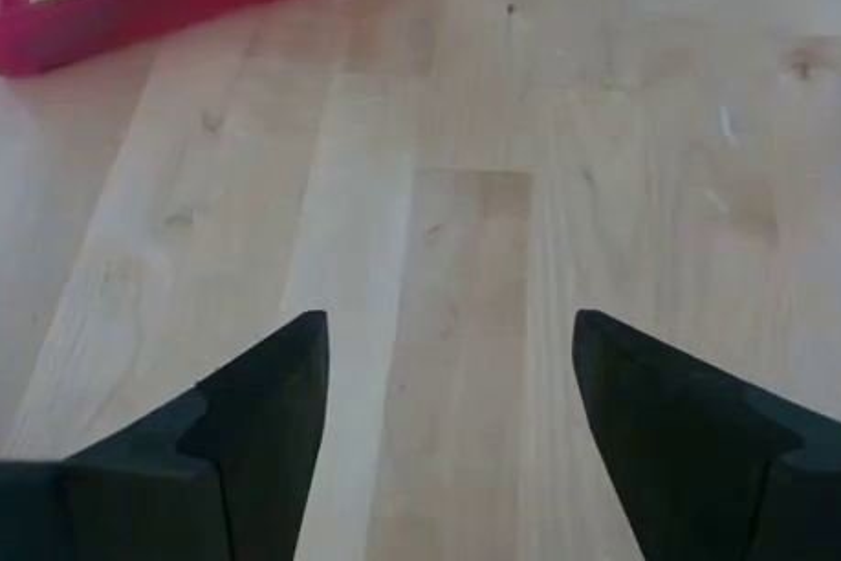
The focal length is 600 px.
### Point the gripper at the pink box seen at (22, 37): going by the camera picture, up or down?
Up.

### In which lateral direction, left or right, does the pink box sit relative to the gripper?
Left.

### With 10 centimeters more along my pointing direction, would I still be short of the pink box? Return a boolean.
True

